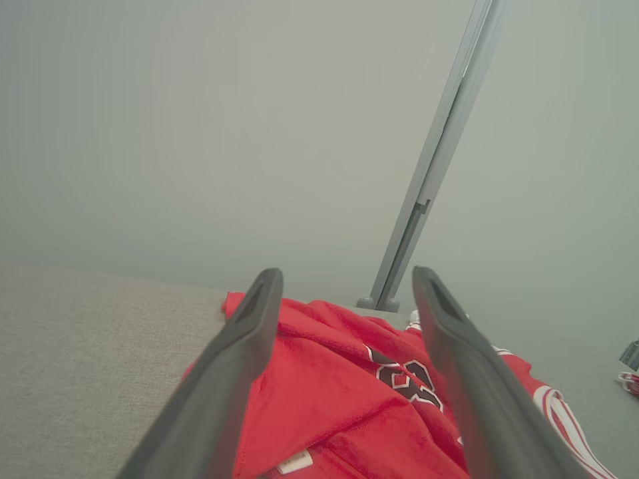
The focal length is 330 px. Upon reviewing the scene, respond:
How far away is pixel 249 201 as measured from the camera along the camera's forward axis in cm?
64.6

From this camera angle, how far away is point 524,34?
59.0 centimetres

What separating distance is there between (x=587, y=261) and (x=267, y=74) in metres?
0.918

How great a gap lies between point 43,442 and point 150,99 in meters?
0.501

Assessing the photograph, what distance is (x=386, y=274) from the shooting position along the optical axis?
76.9 centimetres

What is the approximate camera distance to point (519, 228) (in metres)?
0.762

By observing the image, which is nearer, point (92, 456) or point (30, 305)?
point (92, 456)

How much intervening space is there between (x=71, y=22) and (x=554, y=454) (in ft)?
2.270

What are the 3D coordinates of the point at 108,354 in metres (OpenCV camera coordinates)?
(-0.172, 0.094, 0.285)

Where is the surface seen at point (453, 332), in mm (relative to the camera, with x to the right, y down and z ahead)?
(31, 22, 75)

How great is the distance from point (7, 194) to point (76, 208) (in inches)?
4.09

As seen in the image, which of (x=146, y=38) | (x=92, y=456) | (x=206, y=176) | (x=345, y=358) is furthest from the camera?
(x=206, y=176)

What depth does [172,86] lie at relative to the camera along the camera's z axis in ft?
1.794

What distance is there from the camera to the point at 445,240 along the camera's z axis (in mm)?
757

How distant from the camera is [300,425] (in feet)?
0.815

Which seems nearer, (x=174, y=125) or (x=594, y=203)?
(x=174, y=125)

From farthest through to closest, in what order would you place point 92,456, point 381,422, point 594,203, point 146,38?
1. point 594,203
2. point 146,38
3. point 381,422
4. point 92,456

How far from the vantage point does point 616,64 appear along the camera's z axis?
622mm

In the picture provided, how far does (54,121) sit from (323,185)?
450mm

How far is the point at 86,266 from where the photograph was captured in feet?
2.101

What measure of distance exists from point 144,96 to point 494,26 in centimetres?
63.7

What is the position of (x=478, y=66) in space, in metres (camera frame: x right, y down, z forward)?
(0.311, -0.341, 0.609)

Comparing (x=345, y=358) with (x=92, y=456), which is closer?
(x=92, y=456)
